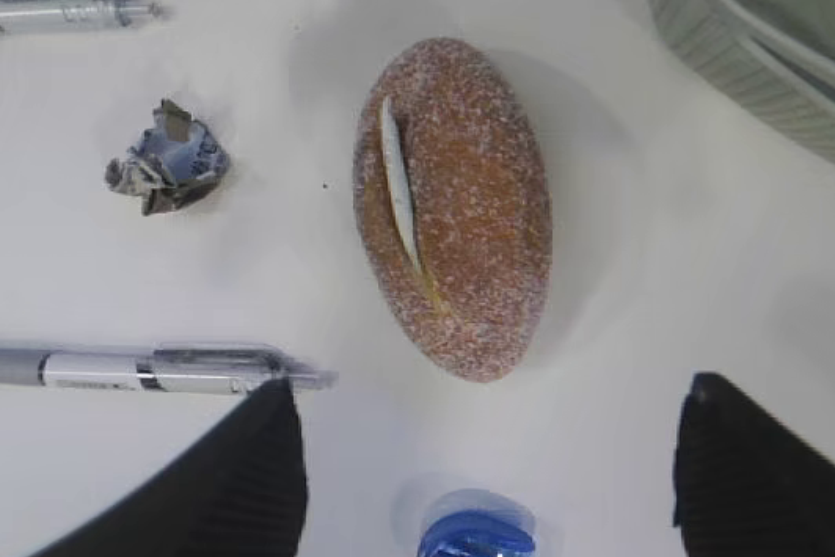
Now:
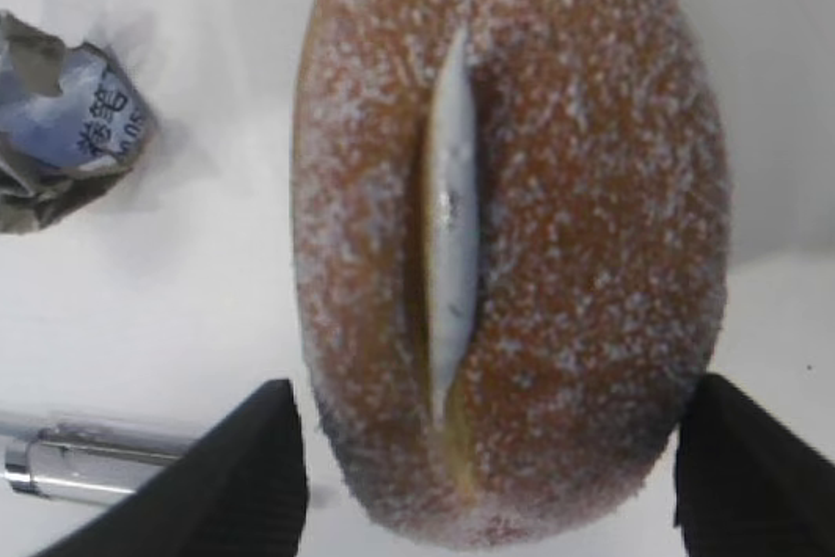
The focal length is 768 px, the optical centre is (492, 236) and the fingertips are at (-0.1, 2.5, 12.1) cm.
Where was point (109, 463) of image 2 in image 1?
[205, 362]
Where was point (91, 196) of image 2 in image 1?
[198, 198]
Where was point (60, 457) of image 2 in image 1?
[171, 364]
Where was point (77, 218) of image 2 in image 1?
[185, 216]
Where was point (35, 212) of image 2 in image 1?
[173, 201]
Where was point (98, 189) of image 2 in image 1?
[202, 194]
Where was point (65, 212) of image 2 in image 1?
[186, 204]
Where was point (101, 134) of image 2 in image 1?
[203, 165]
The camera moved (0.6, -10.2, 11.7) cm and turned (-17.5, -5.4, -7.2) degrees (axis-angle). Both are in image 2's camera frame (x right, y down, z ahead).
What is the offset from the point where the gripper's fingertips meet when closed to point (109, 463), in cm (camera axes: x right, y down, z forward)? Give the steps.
Match in image 1: (205, 362)
Lens distortion: small
With the camera's turn undone = (205, 362) rotated by (17.5, 5.4, 7.2) degrees = (286, 94)
Disparity in y = 94 − 463 = -369 px
Pixels from centre = 94 − 236 = -142 px
Depth = (focal length × move down − pixels from centre × move ahead) ÷ disparity = (768 × (-10.2) − (-142) × 11.7) ÷ (-369) = (-7833.6 − (-1661.4)) ÷ (-369) = -6172.2 ÷ (-369) = 16.7 cm
Right of the camera = (x − centre x) × depth ÷ focal length = (109 − 492) × 16.7 ÷ 768 = -8.3 cm
Down from the camera = (y − centre y) × depth ÷ focal length = (463 − 236) × 16.7 ÷ 768 = 4.9 cm
Offset = (right, down, depth) − fingertips = (-8.3, 4.9, 16.7) − (-0.1, 2.5, 12.1) = (-8.2, 2.4, 4.6) cm
Between the fingers? no
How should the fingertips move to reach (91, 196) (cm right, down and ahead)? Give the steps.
Match in image 1: (198, 198)
Lens distortion: small
With the camera's turn undone = (198, 198) rotated by (17.5, 5.4, 7.2) degrees = (283, -78)
Disparity in y = -78 − 196 = -274 px
Pixels from centre = -78 − 236 = -314 px
Depth = (focal length × move down − pixels from centre × move ahead) ÷ disparity = (768 × (-10.2) − (-314) × 11.7) ÷ (-274) = (-7833.6 − (-3673.8)) ÷ (-274) = -4159.8 ÷ (-274) = 15.2 cm
Right of the camera = (x − centre x) × depth ÷ focal length = (91 − 492) × 15.2 ÷ 768 = -7.9 cm
Down from the camera = (y − centre y) × depth ÷ focal length = (196 − 236) × 15.2 ÷ 768 = -0.8 cm
Offset = (right, down, depth) − fingertips = (-7.9, -0.8, 15.2) − (-0.1, 2.5, 12.1) = (-7.8, -3.3, 3.1) cm
Between the fingers? no
